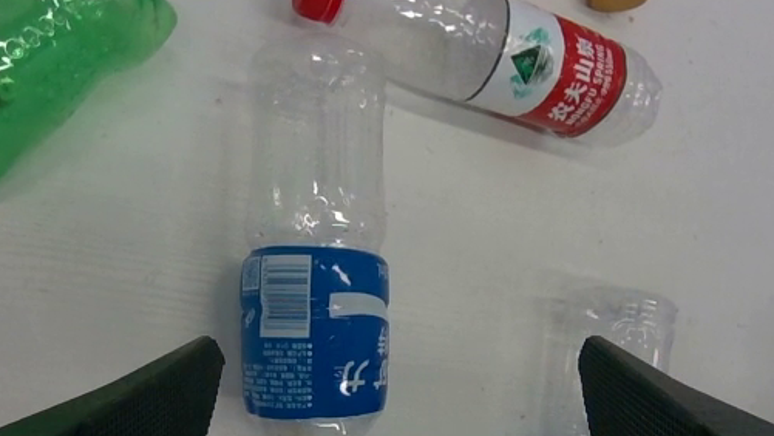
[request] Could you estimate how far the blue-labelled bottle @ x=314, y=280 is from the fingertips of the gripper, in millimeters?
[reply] 102 mm.
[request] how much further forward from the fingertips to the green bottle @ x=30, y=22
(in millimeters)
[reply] 127 mm.
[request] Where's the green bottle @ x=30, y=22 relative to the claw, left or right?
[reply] Left.
